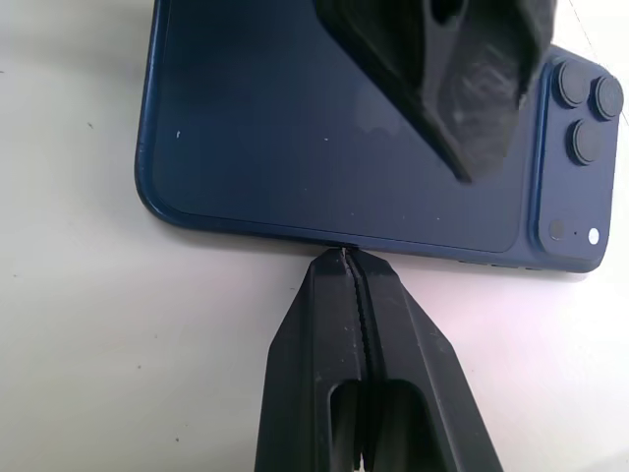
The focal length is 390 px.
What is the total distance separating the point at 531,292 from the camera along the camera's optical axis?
0.460 feet

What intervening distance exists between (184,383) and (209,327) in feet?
0.044

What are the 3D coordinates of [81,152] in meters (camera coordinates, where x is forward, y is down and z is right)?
(0.094, -0.020, -0.056)

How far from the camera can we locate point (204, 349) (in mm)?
92

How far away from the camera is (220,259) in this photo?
3.92 inches

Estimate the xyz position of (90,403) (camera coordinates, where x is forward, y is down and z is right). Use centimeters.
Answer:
(8.4, 3.7, -4.8)

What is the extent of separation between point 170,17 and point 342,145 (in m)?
0.048

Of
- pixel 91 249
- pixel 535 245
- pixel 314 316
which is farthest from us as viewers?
pixel 535 245

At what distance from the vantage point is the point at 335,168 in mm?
95

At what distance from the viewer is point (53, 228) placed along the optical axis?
8.8cm

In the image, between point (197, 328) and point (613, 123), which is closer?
point (197, 328)

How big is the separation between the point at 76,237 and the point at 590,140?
0.537 feet

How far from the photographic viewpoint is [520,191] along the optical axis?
12.9 cm

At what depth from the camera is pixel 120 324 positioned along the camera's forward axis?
8.8 cm

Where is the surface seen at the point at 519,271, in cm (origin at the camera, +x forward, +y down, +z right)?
(14.1, 1.3, 7.7)

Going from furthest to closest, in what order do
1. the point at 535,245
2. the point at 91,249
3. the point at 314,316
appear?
1. the point at 535,245
2. the point at 91,249
3. the point at 314,316

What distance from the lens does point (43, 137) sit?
0.091 metres

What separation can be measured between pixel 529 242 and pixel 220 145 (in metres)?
0.105

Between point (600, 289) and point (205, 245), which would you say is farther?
point (600, 289)

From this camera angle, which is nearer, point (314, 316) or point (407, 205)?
point (314, 316)

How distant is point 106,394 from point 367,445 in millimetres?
59

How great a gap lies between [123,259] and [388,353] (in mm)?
66

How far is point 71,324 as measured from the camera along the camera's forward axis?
85 mm
